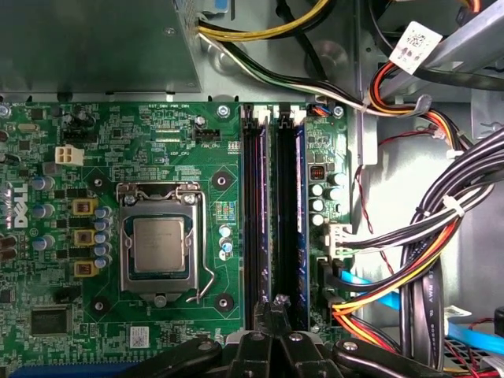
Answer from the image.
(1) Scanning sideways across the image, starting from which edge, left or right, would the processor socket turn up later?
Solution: right
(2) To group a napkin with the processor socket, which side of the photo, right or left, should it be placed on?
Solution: left
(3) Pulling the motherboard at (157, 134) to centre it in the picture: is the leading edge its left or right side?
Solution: right
